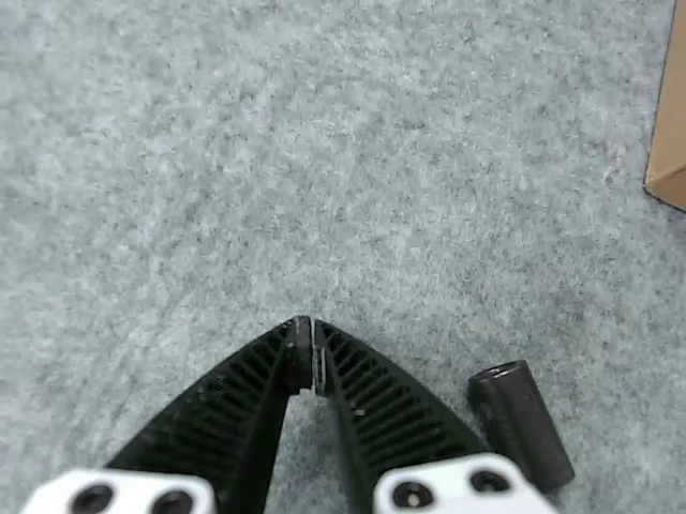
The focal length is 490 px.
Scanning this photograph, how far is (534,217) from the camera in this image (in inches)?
6.41

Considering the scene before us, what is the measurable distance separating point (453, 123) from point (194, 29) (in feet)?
0.323

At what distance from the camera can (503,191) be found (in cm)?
16.5

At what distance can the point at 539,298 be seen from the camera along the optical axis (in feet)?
0.512

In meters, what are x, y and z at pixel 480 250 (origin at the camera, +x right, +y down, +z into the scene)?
(0.050, 0.000, 0.159)

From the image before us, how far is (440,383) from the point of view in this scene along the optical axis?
14.7 cm

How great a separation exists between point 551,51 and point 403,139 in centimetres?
6.8

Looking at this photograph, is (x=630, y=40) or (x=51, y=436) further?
(x=630, y=40)

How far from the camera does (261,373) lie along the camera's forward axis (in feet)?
0.361

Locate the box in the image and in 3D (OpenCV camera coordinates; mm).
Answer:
(670, 161), at (111, -29, 157)

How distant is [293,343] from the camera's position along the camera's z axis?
0.116 meters

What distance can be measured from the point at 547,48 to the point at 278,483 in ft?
0.575

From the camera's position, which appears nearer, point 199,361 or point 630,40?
point 199,361

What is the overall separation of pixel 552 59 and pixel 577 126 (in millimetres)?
28

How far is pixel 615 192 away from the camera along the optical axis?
0.167 meters

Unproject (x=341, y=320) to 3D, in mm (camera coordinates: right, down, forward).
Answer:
(4, 22, 150)

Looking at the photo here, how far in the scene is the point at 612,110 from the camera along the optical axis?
0.175m
